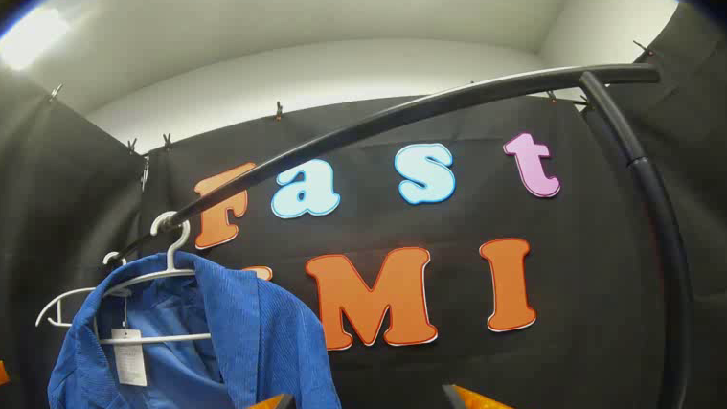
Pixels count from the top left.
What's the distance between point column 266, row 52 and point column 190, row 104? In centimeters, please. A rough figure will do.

81

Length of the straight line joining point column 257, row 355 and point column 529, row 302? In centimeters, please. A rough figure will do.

79

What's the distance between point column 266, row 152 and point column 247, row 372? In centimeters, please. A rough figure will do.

100

